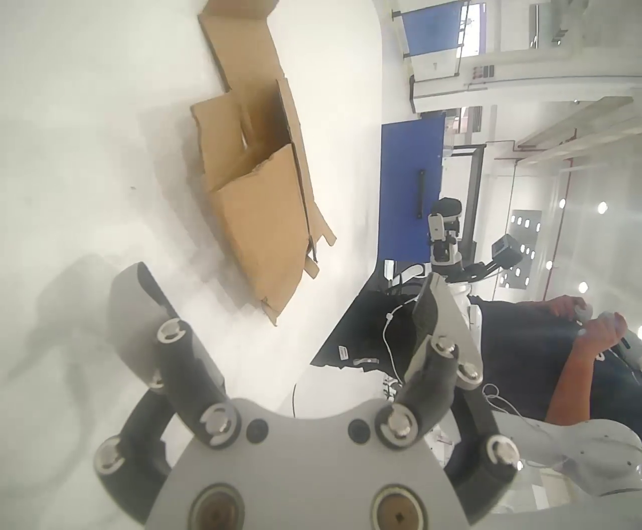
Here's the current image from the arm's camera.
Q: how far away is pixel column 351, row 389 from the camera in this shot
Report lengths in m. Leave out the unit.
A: 3.51
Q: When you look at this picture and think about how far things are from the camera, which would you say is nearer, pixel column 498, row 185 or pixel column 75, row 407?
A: pixel column 75, row 407
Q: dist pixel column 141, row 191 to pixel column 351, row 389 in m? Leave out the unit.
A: 3.93
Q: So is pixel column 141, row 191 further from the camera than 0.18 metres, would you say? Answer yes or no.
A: no
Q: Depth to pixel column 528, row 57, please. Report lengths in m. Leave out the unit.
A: 4.00
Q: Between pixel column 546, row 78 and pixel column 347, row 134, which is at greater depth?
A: pixel column 546, row 78
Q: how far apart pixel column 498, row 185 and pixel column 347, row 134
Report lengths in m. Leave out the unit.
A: 7.64
